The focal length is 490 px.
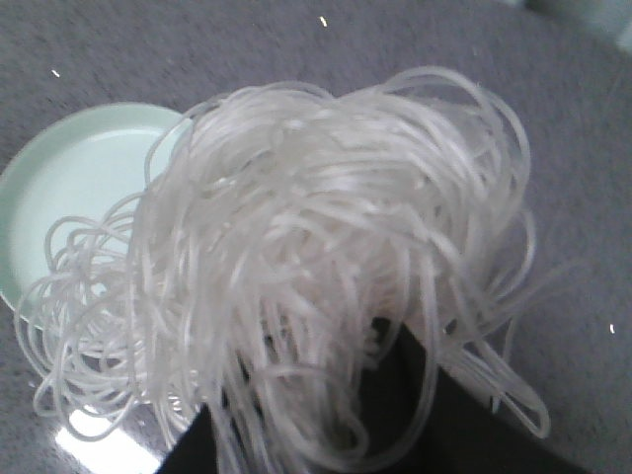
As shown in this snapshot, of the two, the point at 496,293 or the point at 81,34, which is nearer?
the point at 496,293

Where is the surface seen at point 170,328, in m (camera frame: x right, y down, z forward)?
(-0.033, 0.024, 0.114)

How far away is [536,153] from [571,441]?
21.6cm

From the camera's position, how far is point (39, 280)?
1.124 feet

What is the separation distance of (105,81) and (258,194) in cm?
38.7

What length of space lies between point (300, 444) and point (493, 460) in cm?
3.0

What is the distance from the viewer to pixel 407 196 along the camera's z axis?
4.51 inches

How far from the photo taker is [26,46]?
45.5 cm

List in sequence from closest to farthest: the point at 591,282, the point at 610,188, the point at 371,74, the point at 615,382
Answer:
the point at 615,382 → the point at 591,282 → the point at 610,188 → the point at 371,74

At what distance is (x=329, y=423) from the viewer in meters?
0.085

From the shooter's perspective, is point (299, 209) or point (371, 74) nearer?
point (299, 209)

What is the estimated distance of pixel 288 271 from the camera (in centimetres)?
9.8

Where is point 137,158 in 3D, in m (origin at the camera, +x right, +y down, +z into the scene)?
(-0.144, -0.055, 0.401)

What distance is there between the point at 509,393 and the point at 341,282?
0.274 meters

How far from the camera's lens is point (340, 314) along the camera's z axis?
9.7 cm

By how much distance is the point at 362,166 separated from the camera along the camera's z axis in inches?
4.54

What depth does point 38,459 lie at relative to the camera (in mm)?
309

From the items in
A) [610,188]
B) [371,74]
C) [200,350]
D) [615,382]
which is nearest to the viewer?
[200,350]

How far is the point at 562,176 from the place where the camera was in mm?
390

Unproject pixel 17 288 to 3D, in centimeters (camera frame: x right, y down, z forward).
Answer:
(-20.8, 4.4, 34.5)

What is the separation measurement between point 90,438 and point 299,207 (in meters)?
0.280

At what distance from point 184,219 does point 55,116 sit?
373 mm

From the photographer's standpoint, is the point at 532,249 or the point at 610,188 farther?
the point at 610,188
